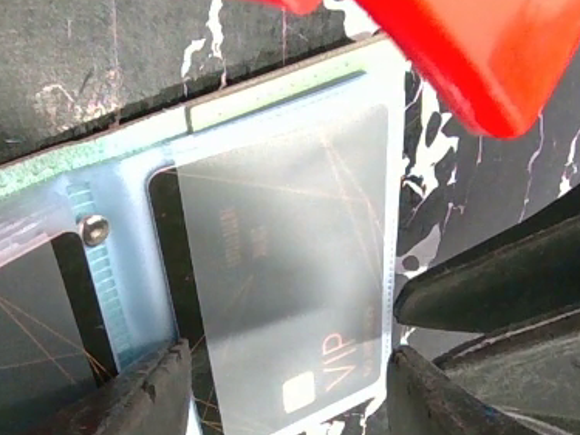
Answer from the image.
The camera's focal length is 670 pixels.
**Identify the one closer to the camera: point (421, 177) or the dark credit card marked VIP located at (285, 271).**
Going with the dark credit card marked VIP located at (285, 271).

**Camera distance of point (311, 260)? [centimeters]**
The depth is 15.9 centimetres.

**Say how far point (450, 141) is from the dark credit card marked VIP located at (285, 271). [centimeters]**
Best guess: 7.2 centimetres.

